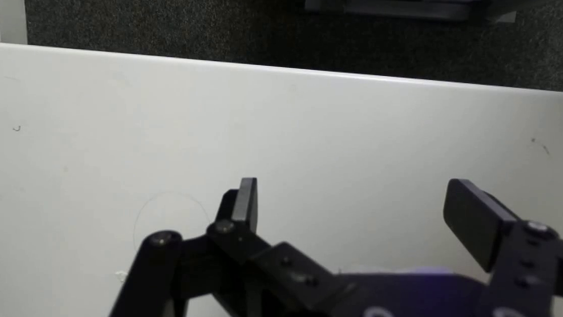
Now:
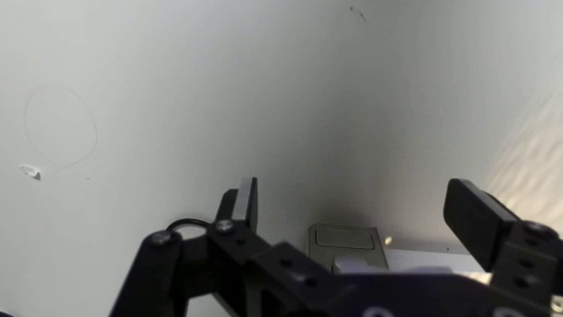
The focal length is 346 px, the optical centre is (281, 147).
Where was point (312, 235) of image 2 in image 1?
out of view
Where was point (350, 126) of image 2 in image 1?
hidden
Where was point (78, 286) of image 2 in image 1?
out of view
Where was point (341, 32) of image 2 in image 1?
[518, 164]
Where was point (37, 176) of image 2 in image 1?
hidden
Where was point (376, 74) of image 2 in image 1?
[554, 212]
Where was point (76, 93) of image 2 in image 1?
[199, 202]
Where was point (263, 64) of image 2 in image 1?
[420, 190]
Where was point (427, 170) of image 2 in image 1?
out of view
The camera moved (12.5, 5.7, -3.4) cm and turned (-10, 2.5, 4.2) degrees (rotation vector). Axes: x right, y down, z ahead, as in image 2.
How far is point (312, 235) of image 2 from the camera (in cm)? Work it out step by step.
Same point in image 1: out of view, so can't triangulate
Estimated depth ≈ 37.0 cm
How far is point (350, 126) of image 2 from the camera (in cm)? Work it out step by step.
Same point in image 1: hidden, so can't triangulate
Estimated depth ≈ 35.8 cm
